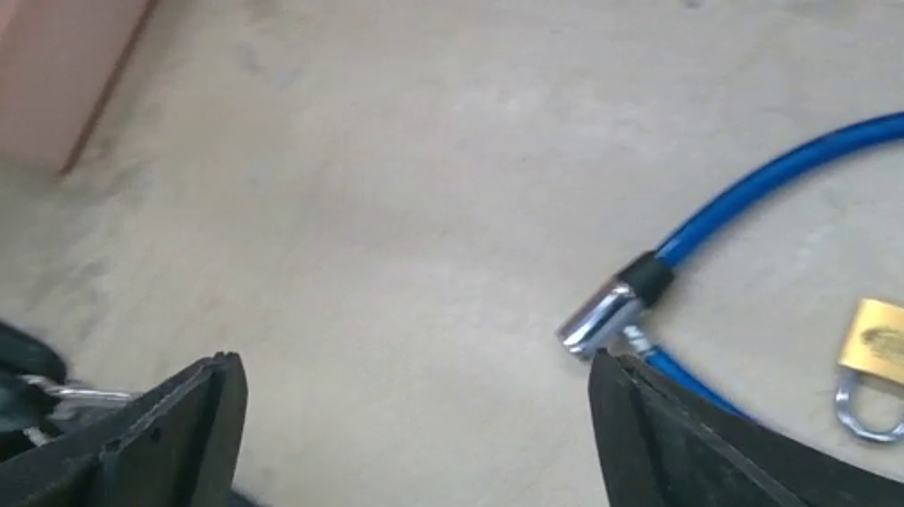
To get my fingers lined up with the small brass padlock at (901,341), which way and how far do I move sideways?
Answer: Right by 0.199 m
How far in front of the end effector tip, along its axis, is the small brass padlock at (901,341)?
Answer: 0.100 m
